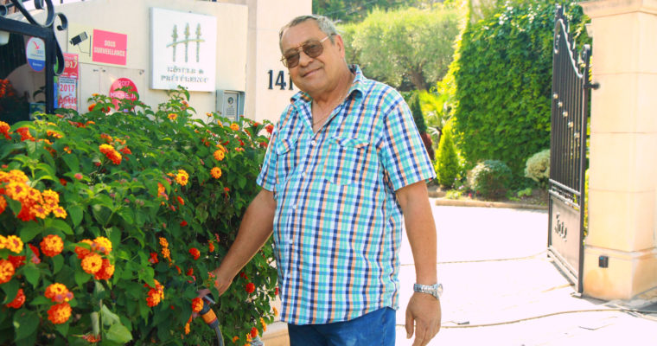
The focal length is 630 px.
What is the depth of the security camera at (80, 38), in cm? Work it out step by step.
Edges: (70, 43), (87, 34)
True size: about 10.8 cm
Size in pixels = sqrt((87 - 70)^2 + (43 - 34)^2) = 19 px
Depth = focal length * true size / size in pixels = 630 * 10.8 / 19 = 358.1 cm
